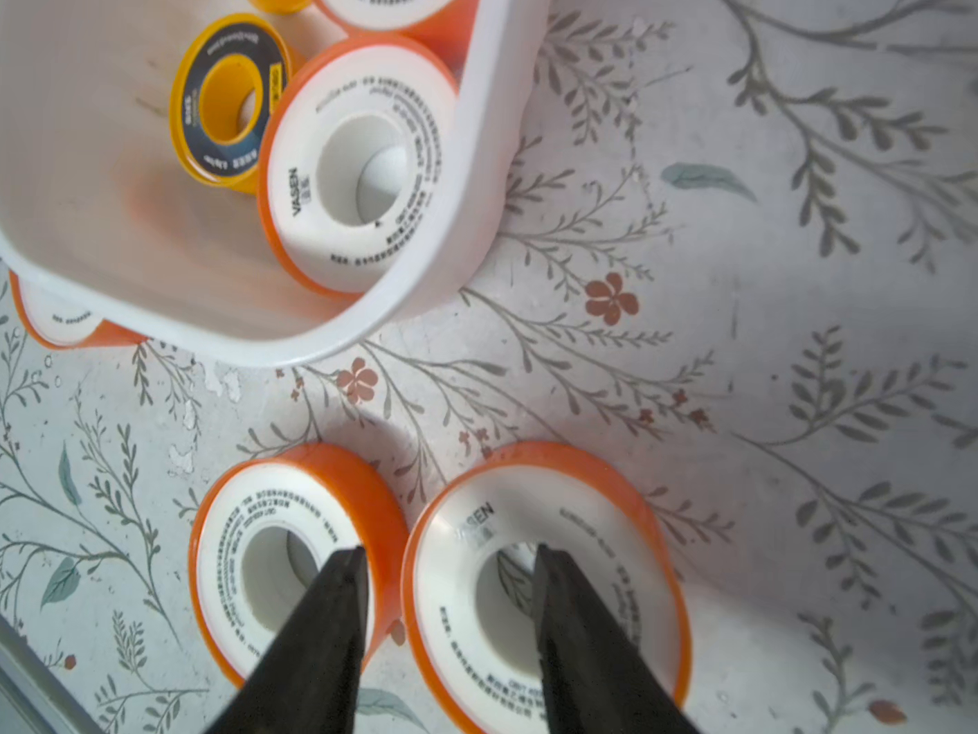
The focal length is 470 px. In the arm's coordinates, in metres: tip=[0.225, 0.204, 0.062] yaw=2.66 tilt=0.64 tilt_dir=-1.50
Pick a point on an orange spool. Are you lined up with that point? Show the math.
Orange spool: at (471, 534)
Spot straight below the gripper: (487, 532)
Gap right in the image ≈ -0.004 m
Gap up in the image ≈ -0.001 m
Image right, in the arm's axes = (cos(yaw), sin(yaw)) = (cos(2.66), sin(2.66)) = (-0.886, 0.463)
Image up, in the arm's axes = (-sin(yaw), cos(yaw)) = (-0.463, -0.886)
Move = gap right × image right + gap up × image up = -0.004 × (-0.886, 0.463) + (-0.001) × (-0.463, -0.886) = (0.004, -0.001) m
New position = tip + move = (0.225, 0.204) + (0.004, -0.001) = (0.229, 0.203) m
Length of the move = √(0.004² + (-0.001)²) = 0.004 m
Lined up (within 0.02 m)? 0.004 < 0.02, so yes
